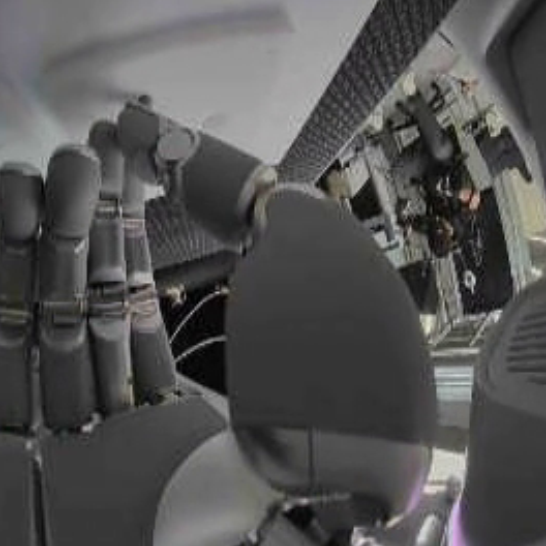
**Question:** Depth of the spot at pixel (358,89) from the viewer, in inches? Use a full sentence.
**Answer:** Relative to the camera, the spot at pixel (358,89) sits at a depth of 8.0 in.

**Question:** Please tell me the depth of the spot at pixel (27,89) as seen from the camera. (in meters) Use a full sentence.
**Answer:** The distance from the camera to the spot at pixel (27,89) is 0.071 m.

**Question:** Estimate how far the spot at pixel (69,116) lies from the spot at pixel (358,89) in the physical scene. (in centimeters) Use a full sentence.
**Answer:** Taking depth into account, the spot at pixel (358,89) and the spot at pixel (69,116) are 20.6 cm apart.

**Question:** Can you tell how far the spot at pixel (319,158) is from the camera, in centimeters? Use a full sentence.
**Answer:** Measured from the camera, the spot at pixel (319,158) is 32.0 cm away.

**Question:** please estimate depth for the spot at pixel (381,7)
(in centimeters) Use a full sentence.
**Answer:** The spot at pixel (381,7) appears at a camera distance of 12.4 cm.

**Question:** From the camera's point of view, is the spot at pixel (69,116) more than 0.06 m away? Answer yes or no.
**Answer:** Yes

